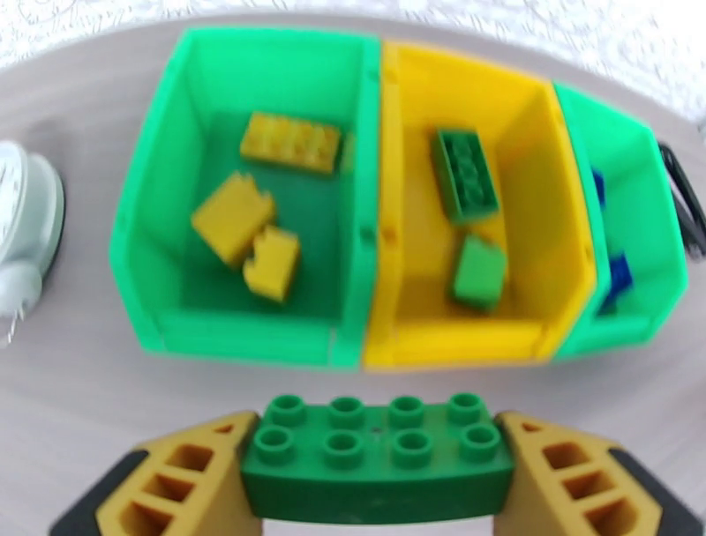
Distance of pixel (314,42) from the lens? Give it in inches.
7.1 inches from the camera.

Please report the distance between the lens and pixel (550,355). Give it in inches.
Around 8.0 inches.

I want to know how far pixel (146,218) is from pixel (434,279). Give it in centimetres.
Somewhere around 17.4 centimetres.

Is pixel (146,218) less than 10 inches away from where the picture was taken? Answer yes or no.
Yes

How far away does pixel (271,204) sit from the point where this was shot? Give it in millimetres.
That's 195 millimetres.

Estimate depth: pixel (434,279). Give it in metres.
Pixel (434,279) sits about 0.236 metres away.

